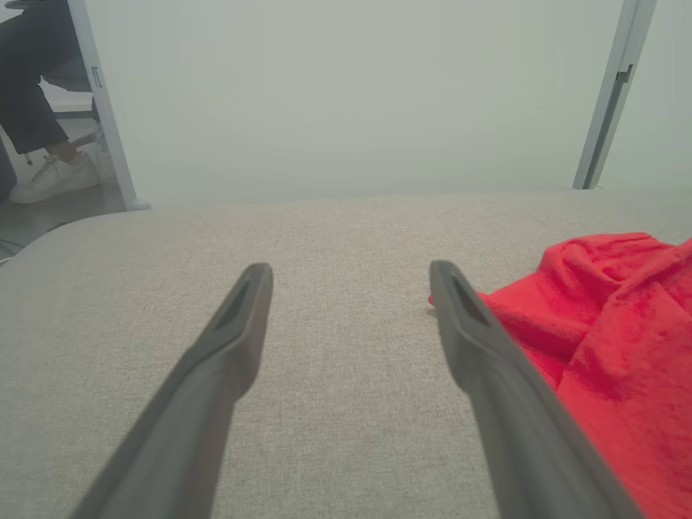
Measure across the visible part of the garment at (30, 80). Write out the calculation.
Real span ≈ 41.7 cm
Edges: (12, 18), (49, 145)
Apparent span = √((49 - 12)² + (145 - 18)²) = 132 px
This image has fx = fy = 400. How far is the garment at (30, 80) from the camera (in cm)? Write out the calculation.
Depth = focal length × real span / apparent span = 400 × 41.7 / 132 = 126.4 cm
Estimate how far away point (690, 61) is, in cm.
79.7
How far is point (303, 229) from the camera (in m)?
0.450
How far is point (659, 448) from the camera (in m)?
0.218
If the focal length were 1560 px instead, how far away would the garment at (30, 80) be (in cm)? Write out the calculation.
Depth = focal length × real span / apparent span = 1560 × 41.7 / 132 = 492.8 cm
